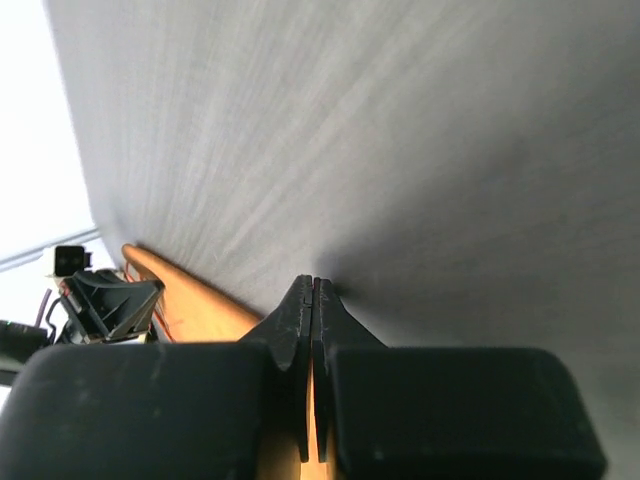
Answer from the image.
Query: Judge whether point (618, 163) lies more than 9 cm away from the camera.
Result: No.
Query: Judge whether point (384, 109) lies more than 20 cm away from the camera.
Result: No.
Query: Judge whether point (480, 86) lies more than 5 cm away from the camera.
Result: Yes.
